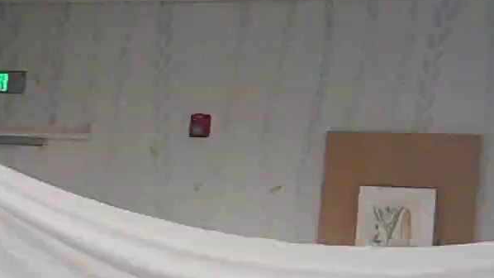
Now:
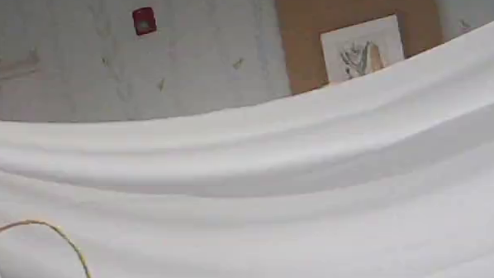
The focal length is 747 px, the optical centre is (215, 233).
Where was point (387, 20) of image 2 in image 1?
[426, 192]
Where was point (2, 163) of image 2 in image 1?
[33, 220]
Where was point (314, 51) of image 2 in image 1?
[350, 200]
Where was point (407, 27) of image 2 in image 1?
[443, 204]
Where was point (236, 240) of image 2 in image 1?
out of view
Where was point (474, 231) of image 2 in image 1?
out of view
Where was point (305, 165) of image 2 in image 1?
out of view
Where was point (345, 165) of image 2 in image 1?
out of view
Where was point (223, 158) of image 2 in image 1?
out of view
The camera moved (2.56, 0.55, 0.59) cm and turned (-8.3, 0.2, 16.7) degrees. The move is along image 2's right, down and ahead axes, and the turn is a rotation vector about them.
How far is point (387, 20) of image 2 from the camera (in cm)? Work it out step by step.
In image 1: (426, 192)
Lens distortion: small
Without the rotation = (426, 192) rotated by (8.3, -0.2, -16.7) degrees = (391, 23)
Disparity in x = 391 − 387 = 4 px, too small to triangulate
Depth by eye ≈ 355.7 cm
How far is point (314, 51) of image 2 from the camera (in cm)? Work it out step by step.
In image 1: (350, 200)
Lens distortion: small
Without the rotation = (350, 200) rotated by (8.3, -0.2, -16.7) degrees = (319, 54)
Disparity in x = 319 − 314 = 5 px, too small to triangulate
Depth by eye ≈ 367.1 cm
